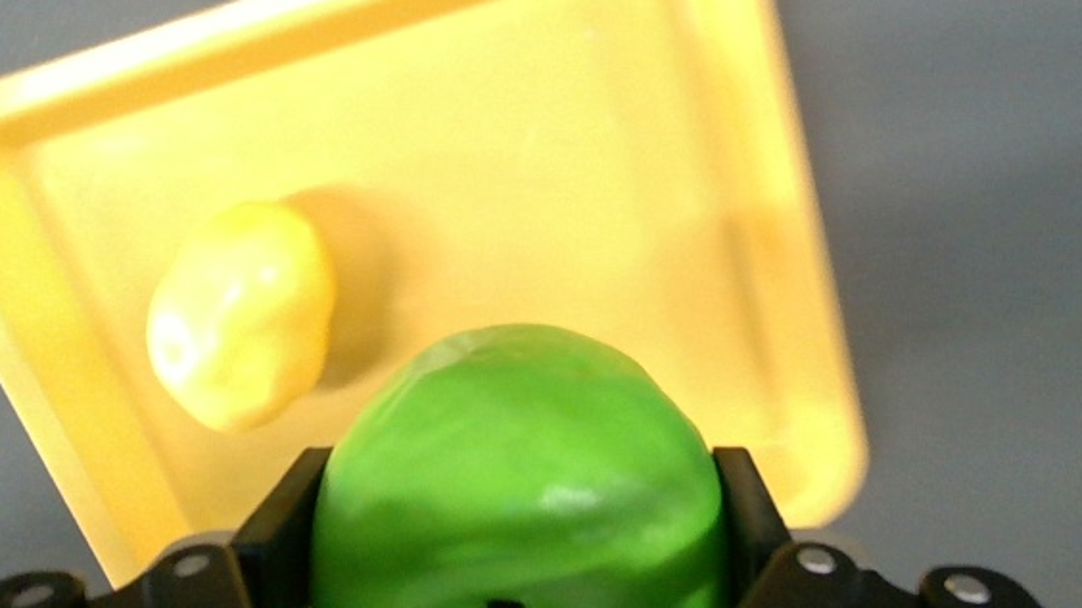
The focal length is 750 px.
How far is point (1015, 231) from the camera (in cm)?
30.0
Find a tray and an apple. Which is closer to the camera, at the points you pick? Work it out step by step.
Tray: at (574, 125), depth ≈ 29.1 cm
Apple: at (518, 495), depth ≈ 11.8 cm
Compare the depths: 11.8 < 29.1
Closer: apple
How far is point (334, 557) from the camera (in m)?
0.123
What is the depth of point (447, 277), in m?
0.310
